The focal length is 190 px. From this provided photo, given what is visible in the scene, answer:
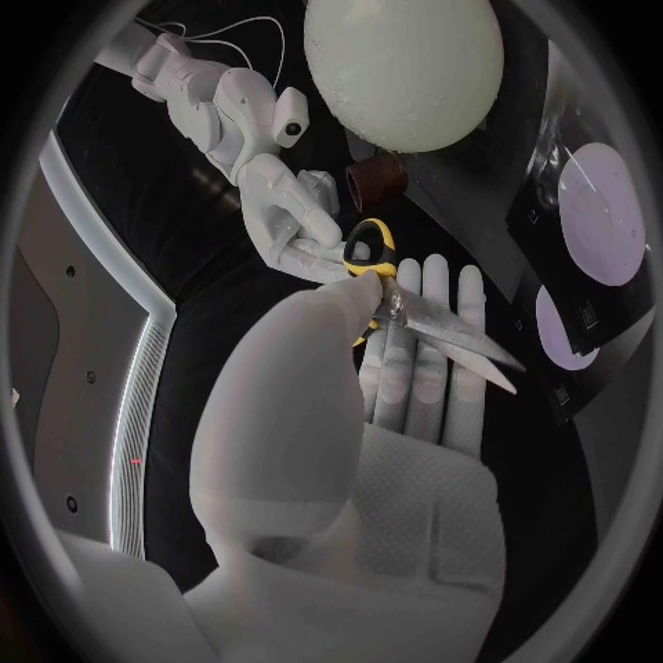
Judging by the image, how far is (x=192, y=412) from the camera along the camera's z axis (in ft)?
2.285

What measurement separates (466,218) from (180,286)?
1673 millimetres

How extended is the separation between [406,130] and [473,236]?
0.183 m

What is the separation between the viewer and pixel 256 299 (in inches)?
34.14

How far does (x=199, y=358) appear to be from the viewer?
0.837 metres

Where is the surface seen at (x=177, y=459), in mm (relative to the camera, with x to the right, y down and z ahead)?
(-714, 465, 607)

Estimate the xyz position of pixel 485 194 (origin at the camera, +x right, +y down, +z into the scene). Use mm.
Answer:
(183, -134, 158)

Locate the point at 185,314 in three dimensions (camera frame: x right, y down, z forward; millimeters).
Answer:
(-1072, -108, 1116)

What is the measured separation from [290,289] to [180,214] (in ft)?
2.928

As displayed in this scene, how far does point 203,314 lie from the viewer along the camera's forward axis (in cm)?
100.4

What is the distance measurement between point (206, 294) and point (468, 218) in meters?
1.383

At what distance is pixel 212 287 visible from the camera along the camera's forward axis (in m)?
1.104

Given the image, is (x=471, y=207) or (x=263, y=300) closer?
(x=471, y=207)

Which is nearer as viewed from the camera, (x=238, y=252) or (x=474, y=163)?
(x=474, y=163)

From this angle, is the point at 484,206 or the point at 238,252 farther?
the point at 238,252

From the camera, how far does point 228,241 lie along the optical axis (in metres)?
1.073

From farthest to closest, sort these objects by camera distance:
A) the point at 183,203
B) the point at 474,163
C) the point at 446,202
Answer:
1. the point at 183,203
2. the point at 446,202
3. the point at 474,163

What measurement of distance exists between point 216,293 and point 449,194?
123.4cm

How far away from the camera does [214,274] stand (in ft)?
3.714

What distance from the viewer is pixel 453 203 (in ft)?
0.729

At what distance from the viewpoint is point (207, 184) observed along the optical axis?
2.670 ft

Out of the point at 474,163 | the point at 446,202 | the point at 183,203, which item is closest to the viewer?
the point at 474,163

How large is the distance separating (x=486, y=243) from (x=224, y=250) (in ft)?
4.467
